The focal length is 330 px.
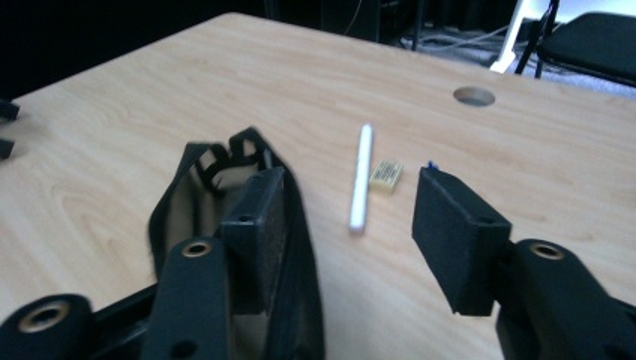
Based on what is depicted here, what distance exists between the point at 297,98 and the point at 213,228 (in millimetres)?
224

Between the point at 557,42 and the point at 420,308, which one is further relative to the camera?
the point at 557,42

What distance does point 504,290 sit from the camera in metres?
0.07

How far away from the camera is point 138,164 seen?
0.35 meters

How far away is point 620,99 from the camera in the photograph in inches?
15.14

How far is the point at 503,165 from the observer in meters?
0.32

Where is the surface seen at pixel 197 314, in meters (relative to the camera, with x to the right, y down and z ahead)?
(-0.019, 0.021, 0.051)

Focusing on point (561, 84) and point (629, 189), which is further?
point (561, 84)

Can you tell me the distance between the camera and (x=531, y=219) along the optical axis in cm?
26.9

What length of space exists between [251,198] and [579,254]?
0.897ft

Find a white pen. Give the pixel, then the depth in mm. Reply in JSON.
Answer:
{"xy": [360, 177], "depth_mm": 301}

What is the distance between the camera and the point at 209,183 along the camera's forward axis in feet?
0.98

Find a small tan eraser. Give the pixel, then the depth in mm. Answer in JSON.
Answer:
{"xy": [387, 174], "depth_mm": 300}

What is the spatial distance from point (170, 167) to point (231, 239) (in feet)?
1.01

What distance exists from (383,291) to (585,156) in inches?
10.12

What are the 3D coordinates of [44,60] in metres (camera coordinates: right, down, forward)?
(-0.551, -0.240, 0.653)

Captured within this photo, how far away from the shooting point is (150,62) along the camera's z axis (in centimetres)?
54.8

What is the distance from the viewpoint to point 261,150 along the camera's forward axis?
273mm

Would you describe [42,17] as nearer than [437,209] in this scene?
No
